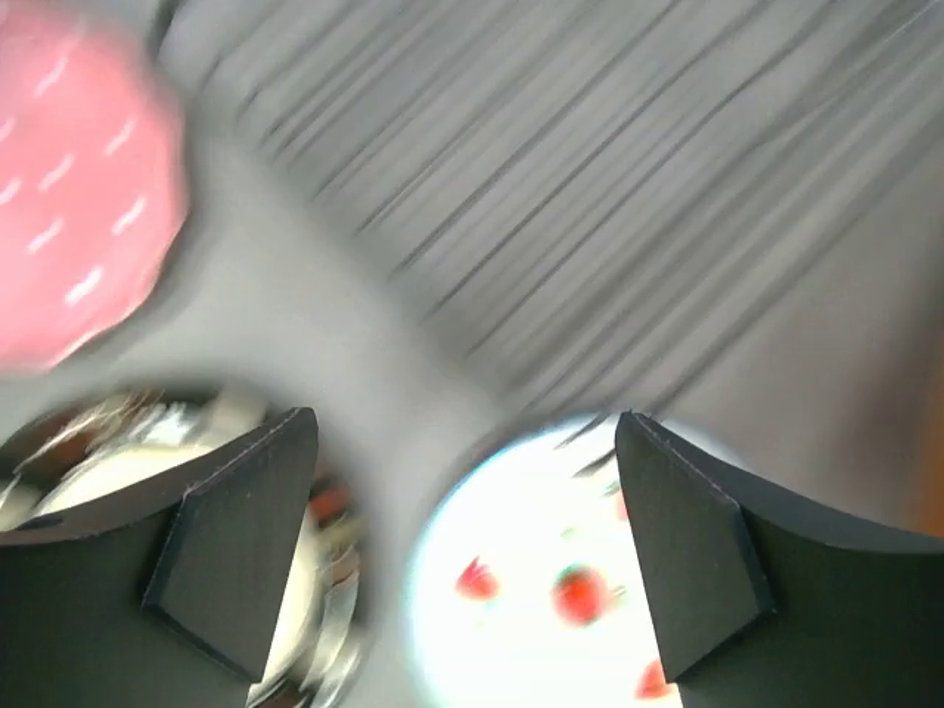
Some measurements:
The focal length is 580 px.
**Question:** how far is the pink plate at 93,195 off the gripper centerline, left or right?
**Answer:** For the pink plate at 93,195: 21.0 cm left.

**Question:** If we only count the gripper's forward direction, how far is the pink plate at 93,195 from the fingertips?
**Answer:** The pink plate at 93,195 is 18.8 cm ahead.

